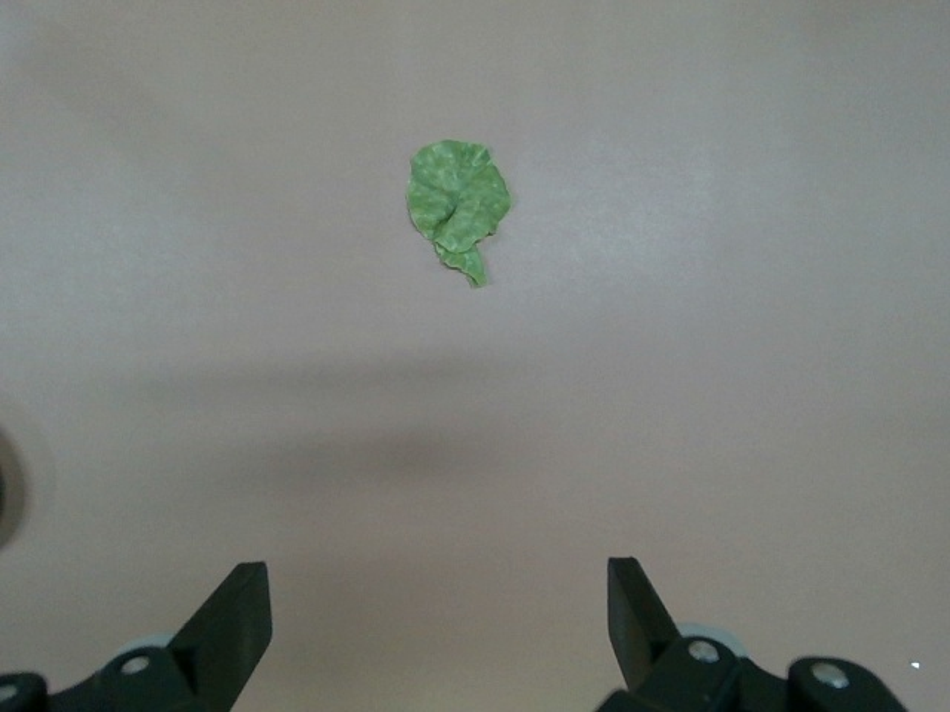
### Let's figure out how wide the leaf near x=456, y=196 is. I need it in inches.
3.8 inches

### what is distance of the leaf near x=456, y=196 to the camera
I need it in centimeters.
58.4 centimeters

